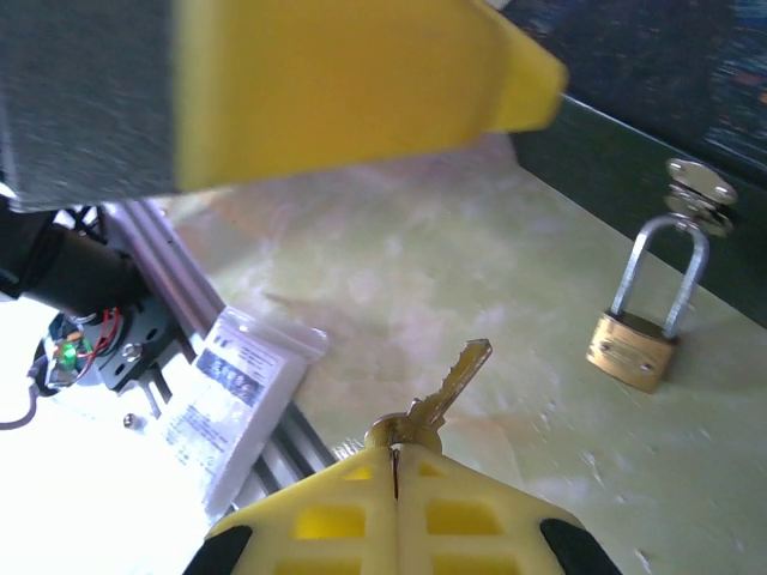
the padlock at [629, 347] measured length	7.2 cm
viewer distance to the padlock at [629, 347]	19.1 cm
